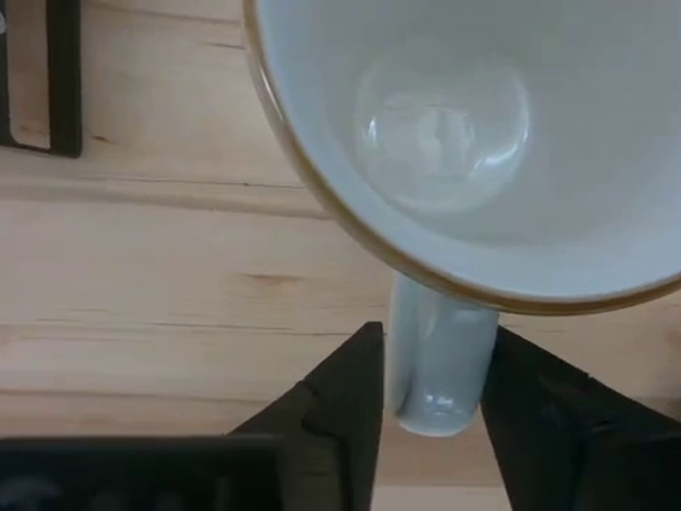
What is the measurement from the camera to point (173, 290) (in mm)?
191

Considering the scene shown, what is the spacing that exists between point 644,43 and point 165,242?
0.169 m

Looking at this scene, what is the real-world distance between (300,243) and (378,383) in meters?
0.108

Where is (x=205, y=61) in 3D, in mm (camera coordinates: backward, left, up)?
(-181, 51, 74)

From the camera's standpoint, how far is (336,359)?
0.083 m

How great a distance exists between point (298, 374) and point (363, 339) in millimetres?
106

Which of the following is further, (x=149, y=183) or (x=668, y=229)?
(x=149, y=183)

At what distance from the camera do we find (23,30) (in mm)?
155

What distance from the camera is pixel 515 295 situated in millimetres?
64

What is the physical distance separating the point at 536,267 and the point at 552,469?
0.098 feet

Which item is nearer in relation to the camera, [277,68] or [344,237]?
[277,68]

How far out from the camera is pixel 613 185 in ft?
0.288

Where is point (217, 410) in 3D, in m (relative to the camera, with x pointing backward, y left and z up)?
(-0.195, 0.050, -0.064)

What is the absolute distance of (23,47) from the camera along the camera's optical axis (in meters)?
0.155

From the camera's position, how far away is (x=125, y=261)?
0.190 m

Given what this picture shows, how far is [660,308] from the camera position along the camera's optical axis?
0.182 metres

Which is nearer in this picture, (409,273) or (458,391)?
(409,273)
